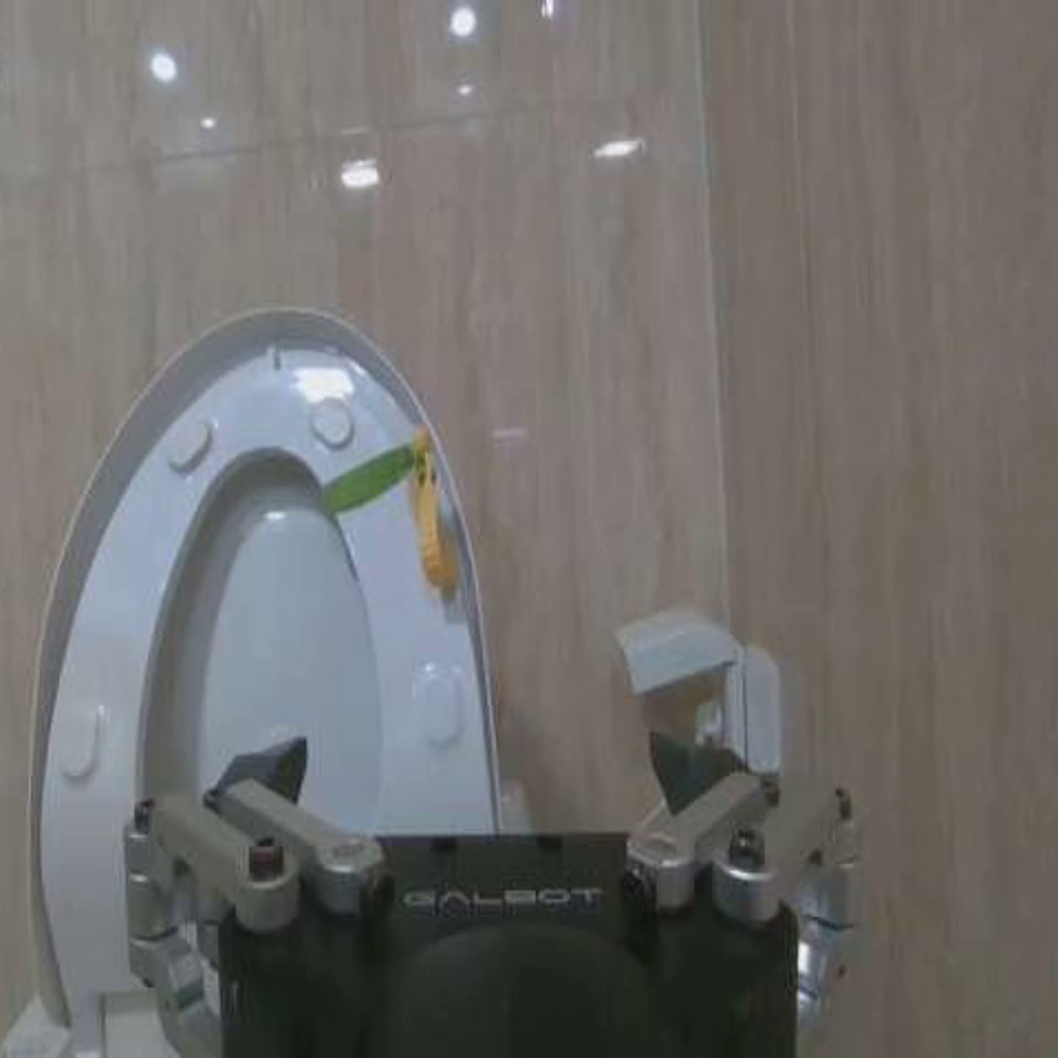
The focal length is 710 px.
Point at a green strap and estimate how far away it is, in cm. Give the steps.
Location: (371, 479)
Opposite edges: (327, 501), (412, 459)
Size in the image = sqrt((412 - 327)^2 + (501 - 459)^2) = 95 px
Physical size ≈ 7.8 cm
Distance = focal length * physical size / size in the image = 710 * 7.8 / 95 = 58.3 cm
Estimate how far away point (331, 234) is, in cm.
90.6
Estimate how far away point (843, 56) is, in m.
0.550
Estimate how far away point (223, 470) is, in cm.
63.5
